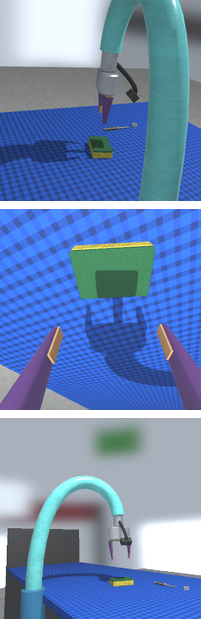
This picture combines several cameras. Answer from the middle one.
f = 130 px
How much more must the gripper move forward for its fingers to be level with the sponge (cm)? Just the number.
Answer: 8.6
Which way, and how far, should the hand shift sideways to be centered on the sponge (cm)?
Answer: right: 0.5
